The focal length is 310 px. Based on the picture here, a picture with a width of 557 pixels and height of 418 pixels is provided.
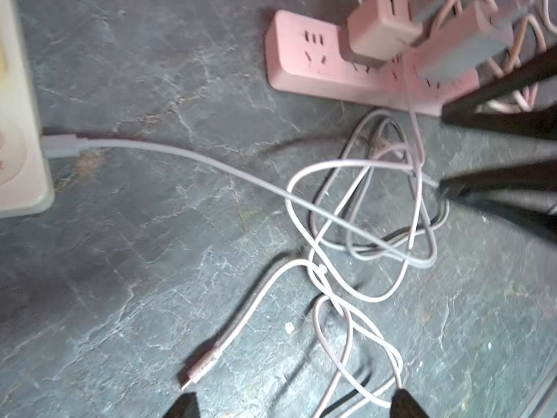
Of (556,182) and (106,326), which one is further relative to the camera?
(106,326)

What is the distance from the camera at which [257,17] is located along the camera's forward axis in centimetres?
25.4

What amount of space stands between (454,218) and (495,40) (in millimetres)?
151

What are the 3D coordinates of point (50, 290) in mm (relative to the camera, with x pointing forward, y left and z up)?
(171, 122, -41)

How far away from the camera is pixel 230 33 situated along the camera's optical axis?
24.2cm

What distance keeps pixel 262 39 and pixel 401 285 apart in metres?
0.224

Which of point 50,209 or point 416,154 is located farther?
point 416,154

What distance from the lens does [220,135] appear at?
225 mm

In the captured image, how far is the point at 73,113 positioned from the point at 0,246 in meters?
0.077

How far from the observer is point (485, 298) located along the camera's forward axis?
313 millimetres

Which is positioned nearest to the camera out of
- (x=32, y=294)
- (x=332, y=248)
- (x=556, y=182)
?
(x=556, y=182)

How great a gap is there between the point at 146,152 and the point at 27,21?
3.49 inches

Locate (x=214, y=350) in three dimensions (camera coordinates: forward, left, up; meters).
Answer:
(0.197, 0.041, -0.086)

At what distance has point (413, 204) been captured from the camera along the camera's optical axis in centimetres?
29.1

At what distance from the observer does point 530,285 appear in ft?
1.147

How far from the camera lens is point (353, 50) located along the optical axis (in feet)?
0.765

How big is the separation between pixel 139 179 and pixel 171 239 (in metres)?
0.040

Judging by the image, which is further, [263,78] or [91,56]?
[263,78]

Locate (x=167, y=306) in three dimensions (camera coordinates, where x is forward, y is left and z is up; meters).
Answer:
(0.192, 0.068, -0.057)

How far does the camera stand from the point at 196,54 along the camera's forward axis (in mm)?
228

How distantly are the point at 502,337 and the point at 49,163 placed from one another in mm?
420

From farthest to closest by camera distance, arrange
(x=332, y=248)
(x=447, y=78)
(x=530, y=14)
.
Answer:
1. (x=530, y=14)
2. (x=447, y=78)
3. (x=332, y=248)

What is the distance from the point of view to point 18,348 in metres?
0.161
